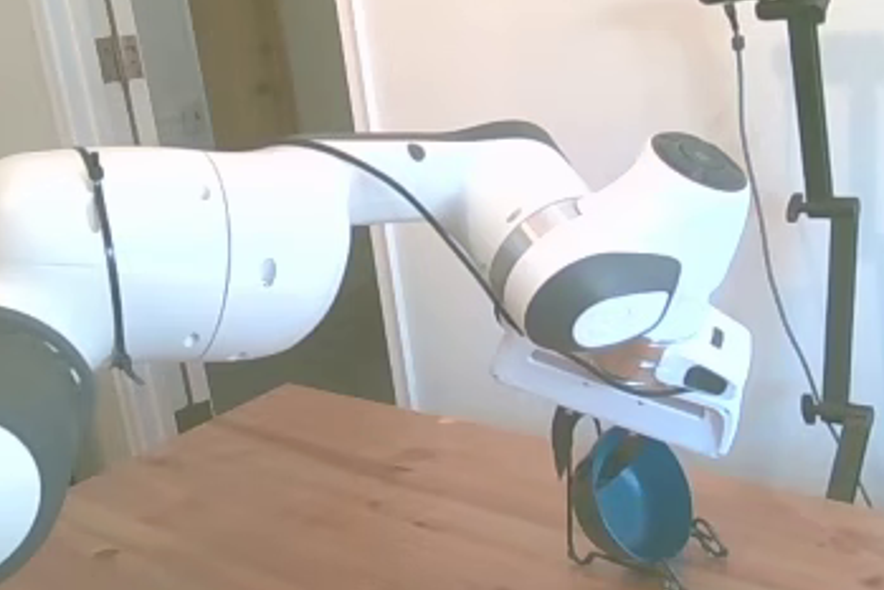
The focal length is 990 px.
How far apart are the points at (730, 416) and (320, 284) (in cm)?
38.1
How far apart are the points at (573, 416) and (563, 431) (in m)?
0.022
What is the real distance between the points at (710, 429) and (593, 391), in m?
0.092
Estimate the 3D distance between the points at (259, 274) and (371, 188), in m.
0.167
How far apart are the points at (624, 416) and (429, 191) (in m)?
0.259
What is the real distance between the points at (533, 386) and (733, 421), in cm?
15.7
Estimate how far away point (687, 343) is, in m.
0.711
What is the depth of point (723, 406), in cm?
73.3
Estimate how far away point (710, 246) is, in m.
0.645
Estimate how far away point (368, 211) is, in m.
0.638
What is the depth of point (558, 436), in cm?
83.6
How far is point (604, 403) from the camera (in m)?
0.785
